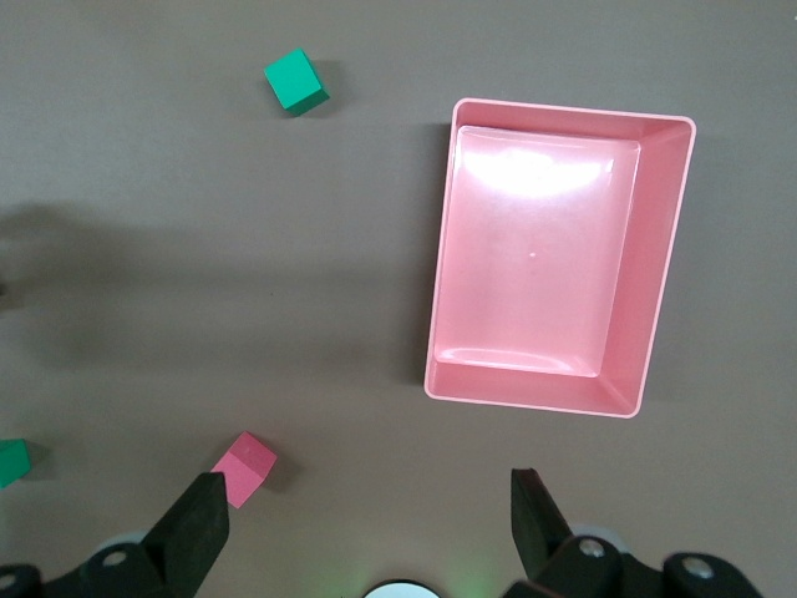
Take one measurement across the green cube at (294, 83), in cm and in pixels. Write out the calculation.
Physical size ≈ 5.0 cm
Edges: (276, 94), (316, 72)
Size in the image = sqrt((316 - 276)^2 + (94 - 72)^2) = 46 px
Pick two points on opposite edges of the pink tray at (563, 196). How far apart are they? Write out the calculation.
Physical size ≈ 33.0 cm
Edges: (544, 408), (575, 108)
Size in the image = sqrt((575 - 544)^2 + (408 - 108)^2) = 302 px
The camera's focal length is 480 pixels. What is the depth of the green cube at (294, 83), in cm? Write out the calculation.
Depth = focal length * physical size / size in the image = 480 * 5.0 / 46 = 52.2 cm
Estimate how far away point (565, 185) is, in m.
0.58
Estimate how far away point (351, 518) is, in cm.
70.1
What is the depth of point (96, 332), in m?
0.66
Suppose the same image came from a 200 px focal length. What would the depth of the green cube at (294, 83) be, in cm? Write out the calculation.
Depth = focal length * physical size / size in the image = 200 * 5.0 / 46 = 21.7 cm
